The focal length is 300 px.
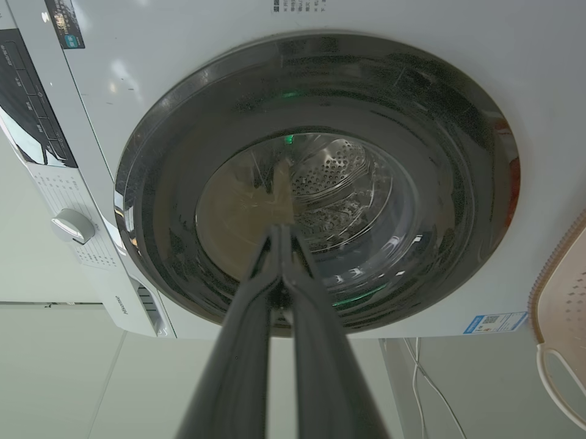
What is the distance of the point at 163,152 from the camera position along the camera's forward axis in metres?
0.302

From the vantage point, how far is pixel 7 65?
11.73 inches

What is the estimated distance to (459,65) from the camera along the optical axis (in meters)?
0.307

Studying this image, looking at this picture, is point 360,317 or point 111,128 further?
point 360,317

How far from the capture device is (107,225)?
422 millimetres

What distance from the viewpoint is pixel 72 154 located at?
14.08 inches

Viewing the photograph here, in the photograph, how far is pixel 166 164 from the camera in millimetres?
313

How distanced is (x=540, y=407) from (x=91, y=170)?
0.926 meters

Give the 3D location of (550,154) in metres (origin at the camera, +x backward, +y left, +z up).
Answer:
(-0.382, -0.322, 0.081)

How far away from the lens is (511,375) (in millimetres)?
685

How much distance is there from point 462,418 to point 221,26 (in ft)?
3.747

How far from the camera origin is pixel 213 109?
28.2 cm

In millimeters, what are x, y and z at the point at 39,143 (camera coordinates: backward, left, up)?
(-352, 316, 95)

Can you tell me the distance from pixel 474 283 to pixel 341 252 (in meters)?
0.235

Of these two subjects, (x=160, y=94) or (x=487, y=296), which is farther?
(x=487, y=296)

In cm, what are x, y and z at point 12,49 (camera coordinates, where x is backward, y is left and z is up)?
(-28.8, 29.6, 18.0)

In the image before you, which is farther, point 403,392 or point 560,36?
point 403,392

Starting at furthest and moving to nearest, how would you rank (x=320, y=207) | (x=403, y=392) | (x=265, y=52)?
(x=403, y=392) → (x=320, y=207) → (x=265, y=52)

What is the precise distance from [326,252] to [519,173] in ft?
0.906

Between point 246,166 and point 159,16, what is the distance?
17.4cm

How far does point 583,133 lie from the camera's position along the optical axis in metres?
0.368

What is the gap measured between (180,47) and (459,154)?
0.304 m

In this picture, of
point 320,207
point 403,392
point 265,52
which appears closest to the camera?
point 265,52
